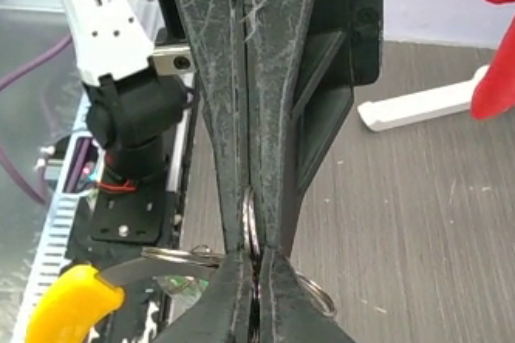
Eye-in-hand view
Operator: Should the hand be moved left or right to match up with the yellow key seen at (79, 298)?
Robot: Should be left.
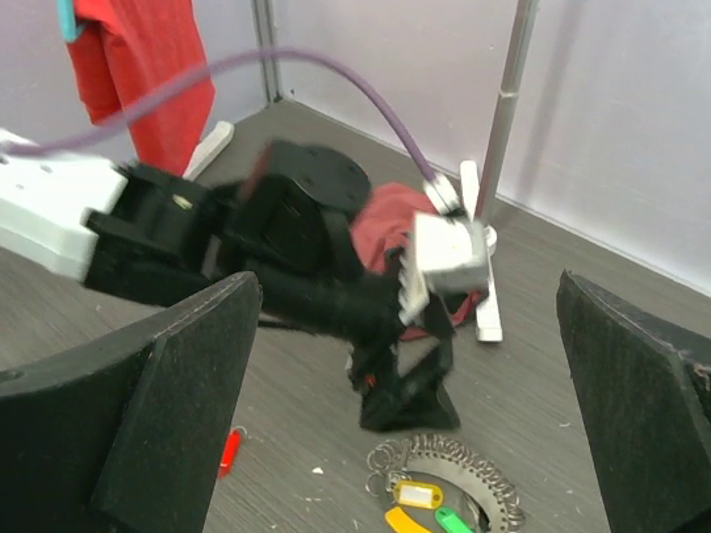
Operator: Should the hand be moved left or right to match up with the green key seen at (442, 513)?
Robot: Should be right.
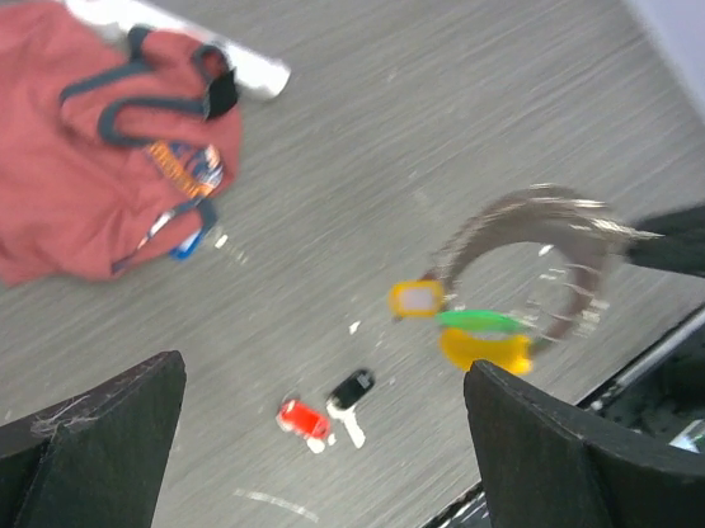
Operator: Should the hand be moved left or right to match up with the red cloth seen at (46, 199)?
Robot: Should be left.
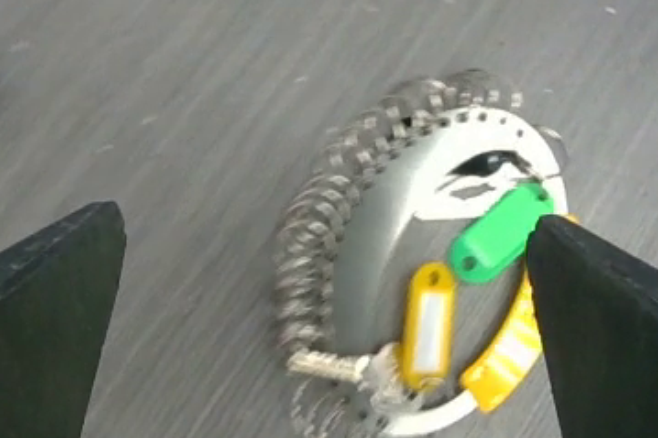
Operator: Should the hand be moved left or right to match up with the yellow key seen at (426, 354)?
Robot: Should be right.
